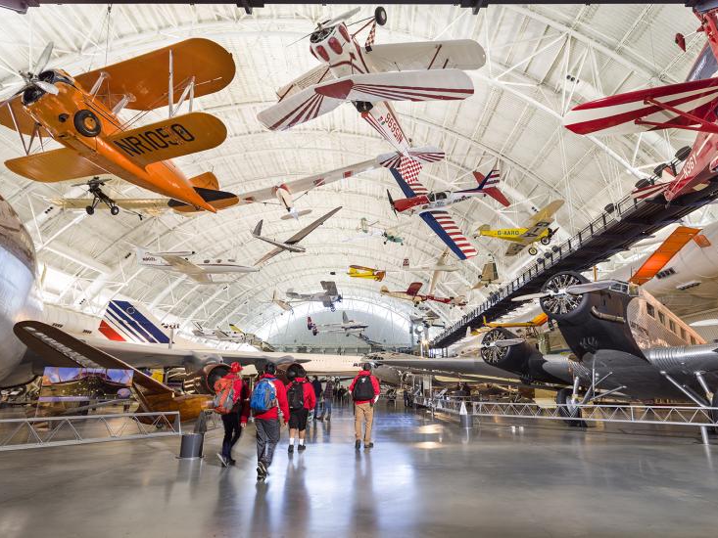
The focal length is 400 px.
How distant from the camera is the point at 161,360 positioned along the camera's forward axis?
45.1ft

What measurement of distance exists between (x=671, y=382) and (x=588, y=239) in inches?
380

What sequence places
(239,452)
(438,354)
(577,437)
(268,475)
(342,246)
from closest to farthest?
(268,475) < (239,452) < (577,437) < (342,246) < (438,354)

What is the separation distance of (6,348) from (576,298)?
13.4m

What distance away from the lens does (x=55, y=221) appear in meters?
28.0

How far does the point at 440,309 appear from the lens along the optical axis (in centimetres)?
5672

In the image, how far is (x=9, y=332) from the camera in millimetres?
7627

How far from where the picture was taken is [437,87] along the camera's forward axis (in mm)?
7937

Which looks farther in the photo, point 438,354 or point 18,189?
point 438,354

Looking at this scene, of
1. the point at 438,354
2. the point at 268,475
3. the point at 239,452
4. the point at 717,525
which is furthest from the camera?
the point at 438,354

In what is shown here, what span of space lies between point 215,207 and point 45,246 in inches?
818

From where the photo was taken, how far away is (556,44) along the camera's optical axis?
18.5 meters

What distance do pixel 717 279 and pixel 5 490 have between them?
81.3 ft

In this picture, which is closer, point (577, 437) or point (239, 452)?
point (239, 452)

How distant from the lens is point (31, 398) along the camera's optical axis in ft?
75.3

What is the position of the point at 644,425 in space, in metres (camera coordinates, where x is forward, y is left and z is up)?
(13.60, -9.79, -5.37)

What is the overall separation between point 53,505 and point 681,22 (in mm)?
22266

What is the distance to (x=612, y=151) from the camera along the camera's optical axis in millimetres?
18529

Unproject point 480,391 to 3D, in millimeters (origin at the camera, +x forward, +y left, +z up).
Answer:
(32342, -9867, -9980)

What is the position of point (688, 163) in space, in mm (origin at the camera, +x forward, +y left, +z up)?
(9606, -8001, 2557)

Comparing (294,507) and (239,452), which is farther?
(239,452)

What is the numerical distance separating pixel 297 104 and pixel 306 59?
50.1 ft

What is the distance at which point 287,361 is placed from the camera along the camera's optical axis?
1946 centimetres
